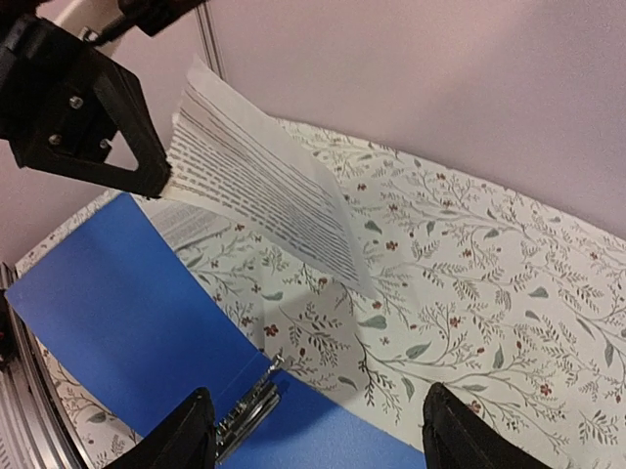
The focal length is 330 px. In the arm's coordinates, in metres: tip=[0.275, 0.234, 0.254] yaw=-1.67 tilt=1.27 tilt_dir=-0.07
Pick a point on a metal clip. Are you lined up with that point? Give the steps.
Metal clip: at (259, 401)
Where the gripper would land if lowered vertically: below the picture
Error right in the picture: about -0.088 m
Error up in the picture: about 0.084 m
Picture right, in the arm's axes = (cos(yaw), sin(yaw)) = (cos(-1.67), sin(-1.67)) = (-0.099, -0.995)
Picture up, in the arm's axes = (-sin(yaw), cos(yaw)) = (0.995, -0.099)
Move = error right * picture right + error up * picture up = -0.088 * (-0.099, -0.995) + 0.084 * (0.995, -0.099) = (0.092, 0.079) m
Goal = tip + move = (0.275, 0.234) + (0.092, 0.079) = (0.367, 0.313) m
Length of the move = sqrt(0.092^2 + 0.079^2) = 0.121 m
Lined up (within 0.02 m)? 0.121 >= 0.02, so no
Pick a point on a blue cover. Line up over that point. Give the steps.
Blue cover: at (111, 300)
Where the gripper would land if lowered vertically: below the picture
Error right in the picture: about -0.199 m
Error up in the picture: about 0.124 m
Picture right, in the arm's axes = (cos(yaw), sin(yaw)) = (cos(-1.67), sin(-1.67)) = (-0.099, -0.995)
Picture up, in the arm's axes = (-sin(yaw), cos(yaw)) = (0.995, -0.099)
Move = error right * picture right + error up * picture up = -0.199 * (-0.099, -0.995) + 0.124 * (0.995, -0.099) = (0.143, 0.186) m
Goal = tip + move = (0.275, 0.234) + (0.143, 0.186) = (0.418, 0.420) m
Length of the move = sqrt(0.143^2 + 0.186^2) = 0.235 m
Lined up before moving (within 0.02 m)? 0.235 >= 0.02, so no
